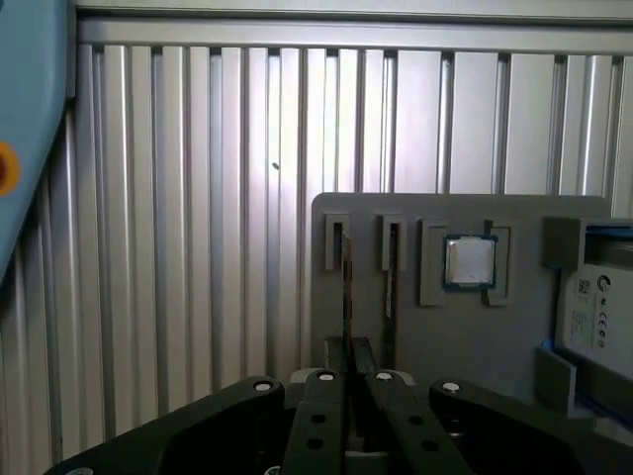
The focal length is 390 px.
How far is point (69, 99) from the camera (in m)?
0.265
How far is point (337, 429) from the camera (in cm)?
8.6
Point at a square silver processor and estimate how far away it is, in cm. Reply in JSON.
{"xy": [469, 252], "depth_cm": 25.8}
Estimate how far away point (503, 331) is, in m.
0.275
